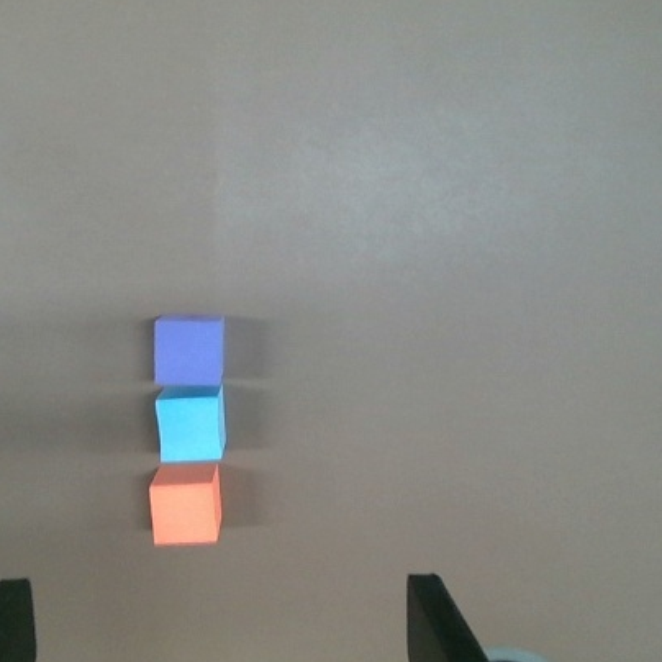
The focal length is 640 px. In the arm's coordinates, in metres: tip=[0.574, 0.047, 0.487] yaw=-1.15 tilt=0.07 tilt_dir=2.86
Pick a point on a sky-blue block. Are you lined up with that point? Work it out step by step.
Sky-blue block: pixel (190, 413)
Going straight down, the gripper lands at: (268, 333)
Gap right in the image ≈ -0.073 m
Gap up in the image ≈ -0.068 m
Image right, in the arm's axes = (cos(yaw), sin(yaw)) = (cos(-1.15), sin(-1.15)) = (0.408, -0.913)
Image up, in the arm's axes = (-sin(yaw), cos(yaw)) = (0.913, 0.408)
Move = gap right × image right + gap up × image up = -0.073 × (0.408, -0.913) + (-0.068) × (0.913, 0.408) = (-0.092, 0.039) m
Goal = tip + move = (0.574, 0.047) + (-0.092, 0.039) = (0.482, 0.086) m
Distance to move = √((-0.092)² + 0.039²) = 0.100 m
Lined up (within 0.02 m)? 0.100 ≥ 0.02, so no
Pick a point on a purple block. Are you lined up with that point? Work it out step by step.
Purple block: pixel (187, 343)
Going straight down, the gripper lands at: (268, 333)
Gap right in the image ≈ -0.073 m
Gap up in the image ≈ 0.000 m
Image right, in the arm's axes = (cos(yaw), sin(yaw)) = (cos(-1.15), sin(-1.15)) = (0.408, -0.913)
Image up, in the arm's axes = (-sin(yaw), cos(yaw)) = (0.913, 0.408)
Move = gap right × image right + gap up × image up = -0.073 × (0.408, -0.913) + 0.000 × (0.913, 0.408) = (-0.030, 0.067) m
Goal = tip + move = (0.574, 0.047) + (-0.030, 0.067) = (0.544, 0.114) m
Distance to move = √((-0.030)² + 0.067²) = 0.073 m
Lined up (within 0.02 m)? 0.073 ≥ 0.02, so no
